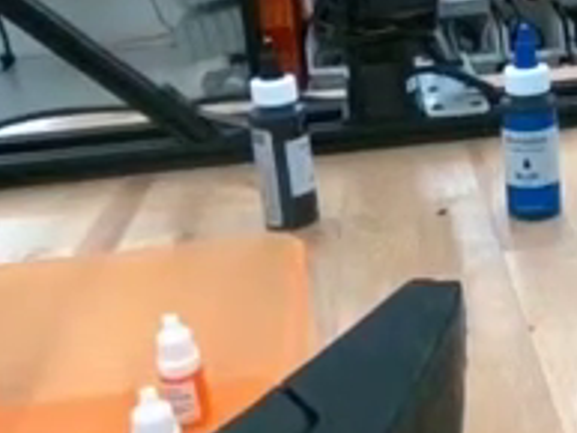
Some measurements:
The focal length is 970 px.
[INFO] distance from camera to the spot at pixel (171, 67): 327.1 cm
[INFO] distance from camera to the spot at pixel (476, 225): 58.6 cm
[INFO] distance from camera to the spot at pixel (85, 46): 73.9 cm
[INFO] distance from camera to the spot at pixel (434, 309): 9.0 cm
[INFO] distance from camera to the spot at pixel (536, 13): 221.3 cm
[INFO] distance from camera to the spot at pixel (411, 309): 9.1 cm
